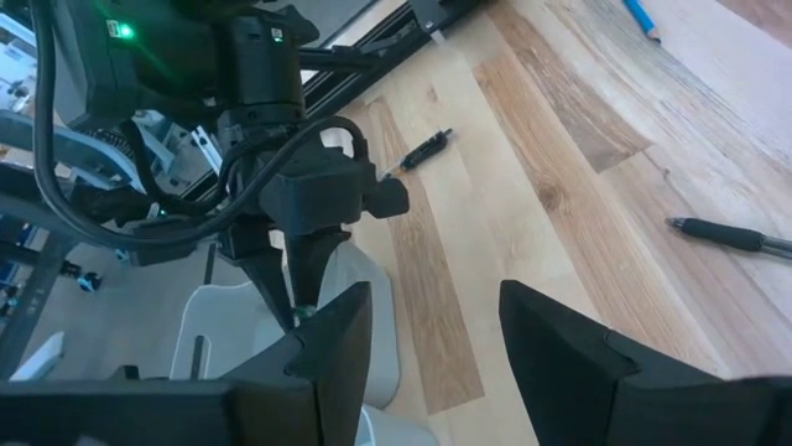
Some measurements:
If a marble started at the black rubber grip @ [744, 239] and rolled straight toward the right edge of the photo, would it cross the photo's centre line? Answer: no
Would at least one of these be false in the camera view: 'the black rubber grip is right of the gripper', 'the gripper is left of the black rubber grip'? Answer: no
